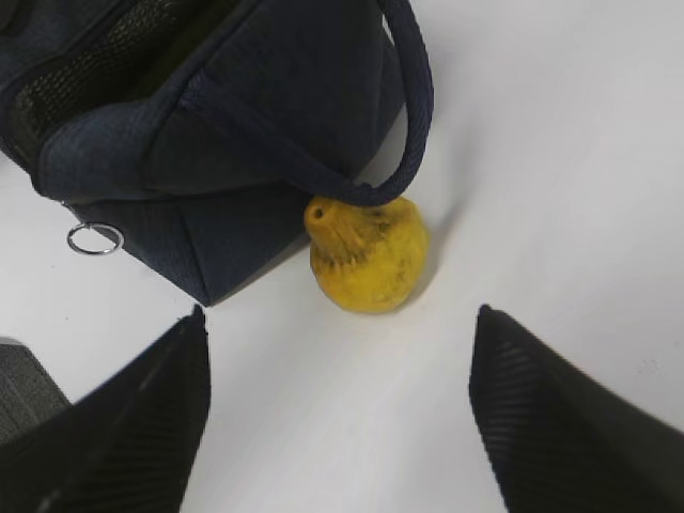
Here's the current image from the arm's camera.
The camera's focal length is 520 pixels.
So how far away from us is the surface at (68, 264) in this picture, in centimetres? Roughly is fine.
39 cm
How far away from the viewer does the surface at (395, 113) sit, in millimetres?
365 mm
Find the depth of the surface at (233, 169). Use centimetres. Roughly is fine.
25 cm
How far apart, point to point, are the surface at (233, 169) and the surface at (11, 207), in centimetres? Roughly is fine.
30 cm
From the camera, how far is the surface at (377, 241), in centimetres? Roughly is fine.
28 cm
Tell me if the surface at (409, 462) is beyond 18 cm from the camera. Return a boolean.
true
